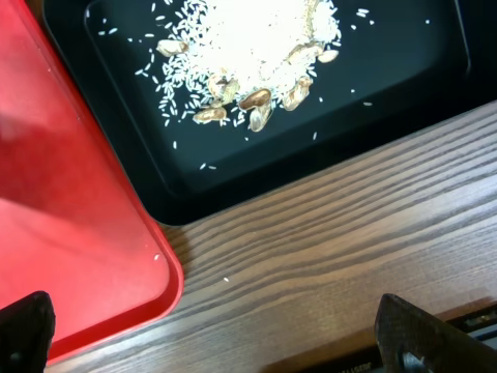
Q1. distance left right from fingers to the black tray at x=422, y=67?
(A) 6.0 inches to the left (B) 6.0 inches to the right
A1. B

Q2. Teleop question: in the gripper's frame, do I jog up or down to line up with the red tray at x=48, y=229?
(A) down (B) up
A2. A

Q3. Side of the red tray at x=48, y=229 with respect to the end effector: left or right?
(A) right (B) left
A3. B

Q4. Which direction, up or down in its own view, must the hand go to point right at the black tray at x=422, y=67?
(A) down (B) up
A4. B

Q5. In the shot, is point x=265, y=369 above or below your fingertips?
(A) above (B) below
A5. B

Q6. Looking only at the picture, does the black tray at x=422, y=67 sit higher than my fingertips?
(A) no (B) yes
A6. B

